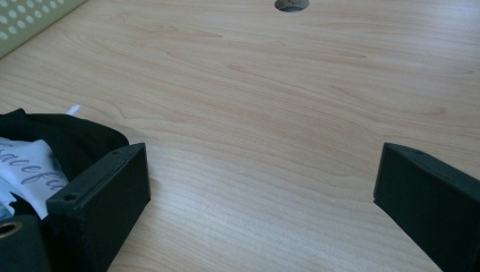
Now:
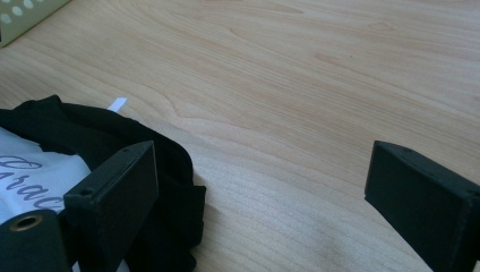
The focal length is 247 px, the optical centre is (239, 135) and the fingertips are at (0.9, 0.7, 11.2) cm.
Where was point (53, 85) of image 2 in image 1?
[18, 105]
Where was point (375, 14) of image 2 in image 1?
[273, 35]
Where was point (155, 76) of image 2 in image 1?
[106, 91]
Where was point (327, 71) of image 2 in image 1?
[236, 77]
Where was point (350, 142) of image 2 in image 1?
[248, 122]
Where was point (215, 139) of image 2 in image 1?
[152, 131]
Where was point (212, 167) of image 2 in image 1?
[149, 150]
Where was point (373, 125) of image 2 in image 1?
[264, 110]
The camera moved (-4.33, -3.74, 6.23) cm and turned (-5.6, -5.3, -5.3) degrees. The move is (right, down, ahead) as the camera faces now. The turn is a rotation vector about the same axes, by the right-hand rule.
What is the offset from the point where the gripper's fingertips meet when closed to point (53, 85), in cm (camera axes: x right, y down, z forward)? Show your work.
In image 1: (18, 105)
Lens distortion: small
With the camera's turn undone = (18, 105) rotated by (5.6, 5.3, 5.3) degrees = (57, 65)
Disparity in y = 65 - 85 = -20 px
Pixels from centre = 65 - 135 = -70 px
Depth = (focal length * move down - pixels from centre * move ahead) / disparity = (247 * (-3.74) - (-70) * 6.23) / (-20) = (-923.78 - (-436.1)) / (-20) = -487.68 / (-20) = 24.4 cm
Right of the camera: about -18.6 cm
Down from the camera: about -5.0 cm
From the fingertips = (right, down, depth) - fingertips = (-18.6, -5.0, 24.4) - (0.9, 0.7, 11.2) = (-19.5, -5.7, 13.2) cm
Between the fingers? no
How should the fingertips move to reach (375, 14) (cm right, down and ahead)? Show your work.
In image 1: (273, 35)
Lens distortion: small
With the camera's turn undone = (273, 35) rotated by (5.6, 5.3, 5.3) degrees = (310, 8)
Disparity in x = 310 - 375 = -65 px
Pixels from centre = 310 - 239 = 71 px
Depth = (focal length * move right - pixels from centre * move ahead) / disparity = (247 * (-4.33) - 71 * 6.23) / (-65) = (-1069.51 - 442.33) / (-65) = -1511.84 / (-65) = 23.3 cm
Right of the camera: about 13.0 cm
Down from the camera: about -11.5 cm
From the fingertips = (right, down, depth) - fingertips = (13.0, -11.5, 23.3) - (0.9, 0.7, 11.2) = (12.1, -12.2, 12.1) cm
Between the fingers? no
